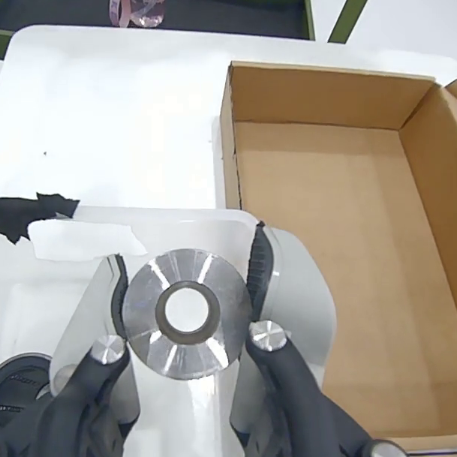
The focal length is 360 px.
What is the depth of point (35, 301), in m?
0.289
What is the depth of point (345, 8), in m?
0.505
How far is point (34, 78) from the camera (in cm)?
39.3
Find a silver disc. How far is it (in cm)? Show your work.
Location: (198, 336)
Edges: (172, 250), (202, 377)
Size in the image = sqrt((202 - 172)**2 + (377 - 250)**2) = 130 px
True size ~ 4.1 cm
Depth = focal length * true size / size in the image = 360 * 4.1 / 130 = 11.4 cm
